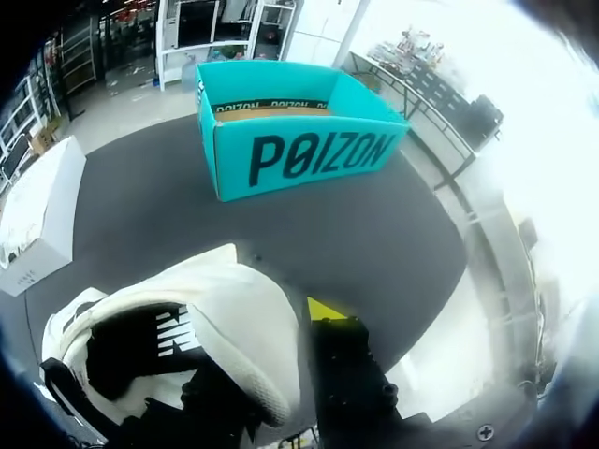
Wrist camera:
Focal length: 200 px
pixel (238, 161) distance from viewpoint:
10 inches
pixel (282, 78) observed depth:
16 inches
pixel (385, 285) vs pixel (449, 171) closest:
Pixel (385, 285)
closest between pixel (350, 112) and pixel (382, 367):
Pixel (382, 367)
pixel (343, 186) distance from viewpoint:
16 inches
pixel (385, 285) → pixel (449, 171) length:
107 inches
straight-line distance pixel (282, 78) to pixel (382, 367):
26 inches
